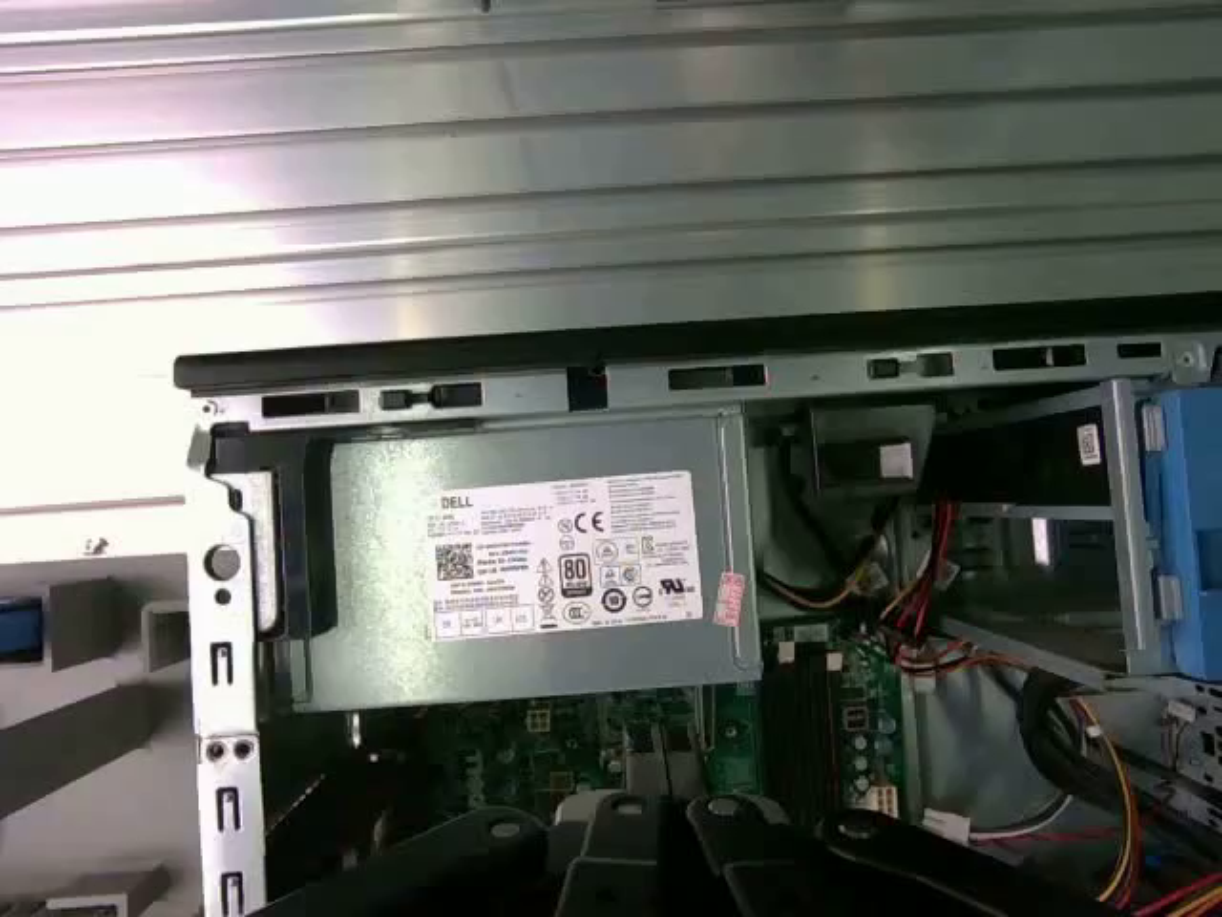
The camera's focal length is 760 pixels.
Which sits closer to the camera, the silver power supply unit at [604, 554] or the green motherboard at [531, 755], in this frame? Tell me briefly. That would be the silver power supply unit.
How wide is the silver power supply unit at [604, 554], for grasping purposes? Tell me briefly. Around 76 millimetres, I'd say.
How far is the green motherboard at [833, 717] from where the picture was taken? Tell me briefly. I'd estimate 349 millimetres.
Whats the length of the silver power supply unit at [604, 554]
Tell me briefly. 118 millimetres end to end.
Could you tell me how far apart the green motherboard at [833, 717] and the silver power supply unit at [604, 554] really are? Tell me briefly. roughly 193 millimetres
